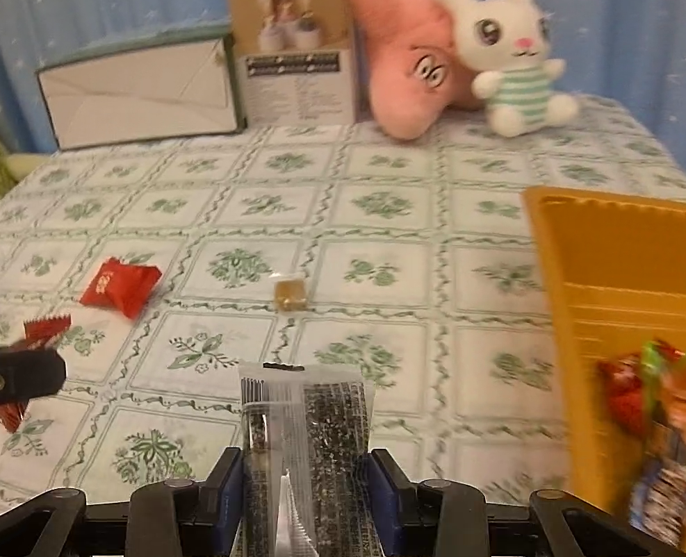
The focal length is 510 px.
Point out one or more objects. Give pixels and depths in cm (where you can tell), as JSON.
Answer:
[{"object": "orange tray", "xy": [648, 245], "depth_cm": 32.9}, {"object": "clear packet", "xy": [307, 453]}]

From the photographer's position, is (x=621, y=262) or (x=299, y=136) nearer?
(x=621, y=262)

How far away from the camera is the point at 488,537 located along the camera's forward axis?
7.3 centimetres

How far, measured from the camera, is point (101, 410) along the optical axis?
0.29 meters

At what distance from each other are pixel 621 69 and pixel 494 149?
14.50 inches

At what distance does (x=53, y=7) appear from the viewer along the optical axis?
0.97 metres

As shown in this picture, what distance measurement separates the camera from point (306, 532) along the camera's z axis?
119mm

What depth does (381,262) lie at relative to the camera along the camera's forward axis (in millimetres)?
384

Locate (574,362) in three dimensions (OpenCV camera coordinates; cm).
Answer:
(10.5, 3.5, 21.7)

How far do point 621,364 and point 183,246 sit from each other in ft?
1.11

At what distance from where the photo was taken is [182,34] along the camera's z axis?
0.57 meters

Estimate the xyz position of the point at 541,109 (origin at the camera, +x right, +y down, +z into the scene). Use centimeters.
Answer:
(22.2, -19.2, 53.1)

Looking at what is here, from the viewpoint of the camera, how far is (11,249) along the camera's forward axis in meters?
0.45

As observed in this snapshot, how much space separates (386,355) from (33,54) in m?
1.27

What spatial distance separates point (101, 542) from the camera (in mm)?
75

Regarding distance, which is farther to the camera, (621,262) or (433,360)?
(621,262)

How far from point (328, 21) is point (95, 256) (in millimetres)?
349

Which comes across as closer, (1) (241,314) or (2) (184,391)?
(2) (184,391)
